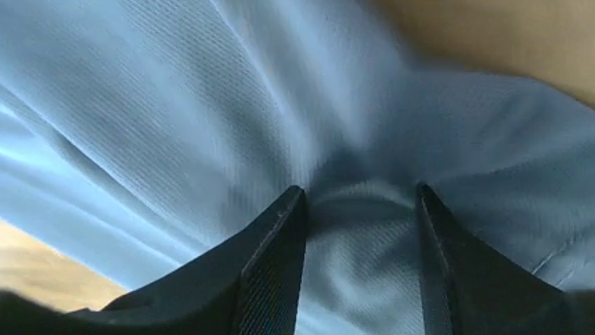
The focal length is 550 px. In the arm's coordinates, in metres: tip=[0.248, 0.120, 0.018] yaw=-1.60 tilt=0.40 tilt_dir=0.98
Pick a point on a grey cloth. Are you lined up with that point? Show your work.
Grey cloth: pixel (157, 57)
Where the gripper would land: (364, 185)
Offset right in the picture ≈ -0.062 m
Offset up in the picture ≈ 0.029 m
Picture right, in the arm's axes = (cos(yaw), sin(yaw)) = (cos(-1.60), sin(-1.60)) = (-0.029, -1.000)
Picture up, in the arm's axes = (-sin(yaw), cos(yaw)) = (1.000, -0.029)
Move = offset right * picture right + offset up * picture up = -0.062 * (-0.029, -1.000) + 0.029 * (1.000, -0.029) = (0.031, 0.061) m
New position = tip + move = (0.248, 0.120) + (0.031, 0.061) = (0.279, 0.181) m
Length of the move = sqrt(0.031^2 + 0.061^2) = 0.068 m
Lined up (within 0.02 m)? 0.068 >= 0.02, so no
